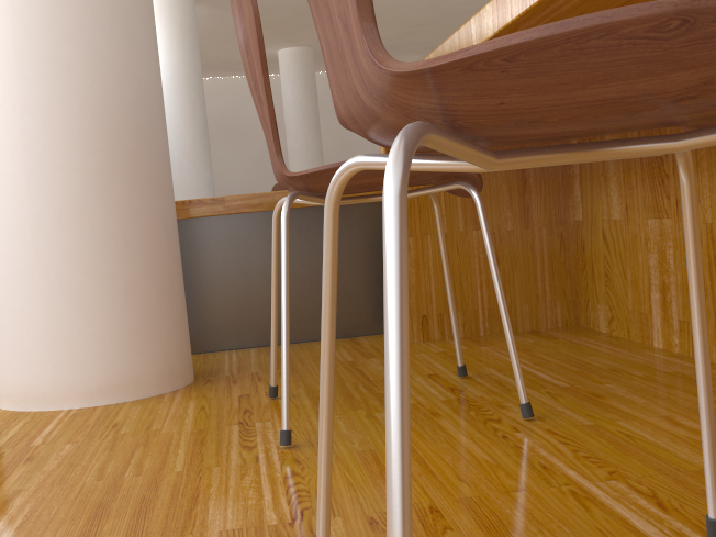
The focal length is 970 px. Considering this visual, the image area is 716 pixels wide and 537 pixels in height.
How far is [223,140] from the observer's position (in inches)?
524

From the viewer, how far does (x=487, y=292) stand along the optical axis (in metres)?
2.43

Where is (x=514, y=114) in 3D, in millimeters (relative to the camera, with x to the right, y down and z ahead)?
(81, -80, 515)

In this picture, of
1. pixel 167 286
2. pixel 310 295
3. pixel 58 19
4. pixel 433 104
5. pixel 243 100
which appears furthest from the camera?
pixel 243 100

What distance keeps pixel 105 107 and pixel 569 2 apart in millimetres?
1032

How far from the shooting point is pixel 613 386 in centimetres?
165

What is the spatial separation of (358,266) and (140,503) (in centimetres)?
152

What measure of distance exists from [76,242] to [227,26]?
29.1 feet

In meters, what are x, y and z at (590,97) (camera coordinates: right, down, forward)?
(0.12, -0.09, 0.50)

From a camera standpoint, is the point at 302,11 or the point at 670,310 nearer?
the point at 670,310

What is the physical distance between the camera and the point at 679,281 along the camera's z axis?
1891 mm

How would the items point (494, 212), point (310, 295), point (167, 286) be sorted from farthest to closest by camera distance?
point (310, 295) > point (494, 212) > point (167, 286)

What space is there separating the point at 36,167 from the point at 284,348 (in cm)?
75

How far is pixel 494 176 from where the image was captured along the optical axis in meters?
2.42

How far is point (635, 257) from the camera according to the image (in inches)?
82.1

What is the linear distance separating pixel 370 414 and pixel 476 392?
22 centimetres

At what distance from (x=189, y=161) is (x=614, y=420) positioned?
7.85m

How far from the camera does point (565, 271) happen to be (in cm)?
245

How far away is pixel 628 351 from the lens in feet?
6.52

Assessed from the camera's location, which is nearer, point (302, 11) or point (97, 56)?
point (97, 56)

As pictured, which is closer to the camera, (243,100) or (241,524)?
(241,524)

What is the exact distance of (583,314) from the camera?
2419mm

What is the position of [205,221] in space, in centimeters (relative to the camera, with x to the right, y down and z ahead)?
(-40, -13, 258)
